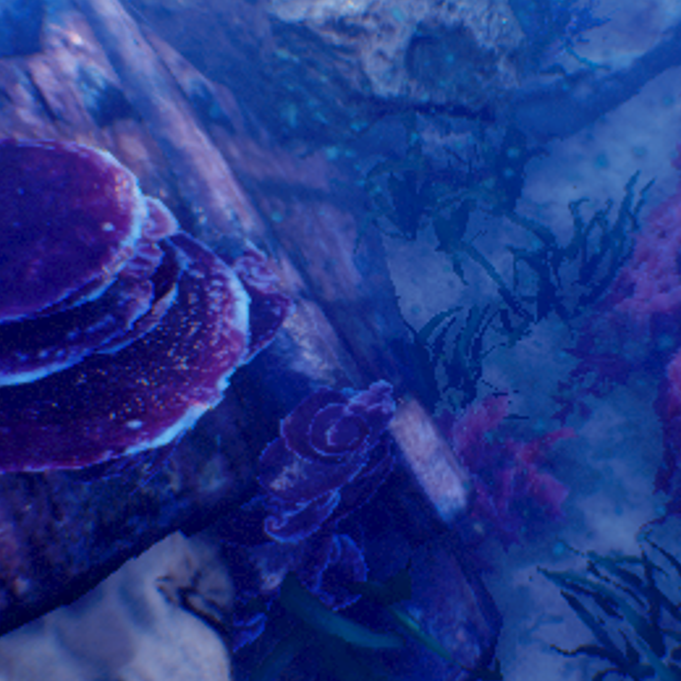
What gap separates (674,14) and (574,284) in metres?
2.92

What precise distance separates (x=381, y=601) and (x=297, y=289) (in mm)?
2066

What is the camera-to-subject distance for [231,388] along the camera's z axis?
16.7 feet

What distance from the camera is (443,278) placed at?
25.0 ft

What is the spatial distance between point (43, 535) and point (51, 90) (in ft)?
8.61

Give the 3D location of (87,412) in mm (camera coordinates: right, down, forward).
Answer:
(-1062, 314, 3824)

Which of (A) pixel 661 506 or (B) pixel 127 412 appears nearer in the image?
(B) pixel 127 412

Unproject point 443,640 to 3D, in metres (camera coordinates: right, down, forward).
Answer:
(0.66, 1.85, 5.11)

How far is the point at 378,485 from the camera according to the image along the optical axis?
5211mm

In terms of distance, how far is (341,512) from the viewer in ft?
15.9

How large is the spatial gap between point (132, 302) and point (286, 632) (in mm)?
2064

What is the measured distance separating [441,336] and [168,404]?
3.91 meters

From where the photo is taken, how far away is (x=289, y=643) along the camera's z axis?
4703 mm

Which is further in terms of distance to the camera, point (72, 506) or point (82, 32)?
point (82, 32)

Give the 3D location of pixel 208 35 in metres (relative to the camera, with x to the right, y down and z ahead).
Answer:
(-1.01, -2.44, 6.93)

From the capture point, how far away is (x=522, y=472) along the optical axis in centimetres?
606

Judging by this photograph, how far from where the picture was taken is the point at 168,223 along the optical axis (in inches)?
170

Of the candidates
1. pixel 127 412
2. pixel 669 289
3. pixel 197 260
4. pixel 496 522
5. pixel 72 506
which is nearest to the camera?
pixel 127 412

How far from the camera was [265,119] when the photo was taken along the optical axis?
6813 millimetres

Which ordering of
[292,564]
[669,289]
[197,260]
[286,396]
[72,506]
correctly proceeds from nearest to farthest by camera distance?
[72,506] → [197,260] → [292,564] → [286,396] → [669,289]

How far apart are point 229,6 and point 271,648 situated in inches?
185

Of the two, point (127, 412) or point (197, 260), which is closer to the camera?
point (127, 412)

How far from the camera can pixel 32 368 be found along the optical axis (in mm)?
3612
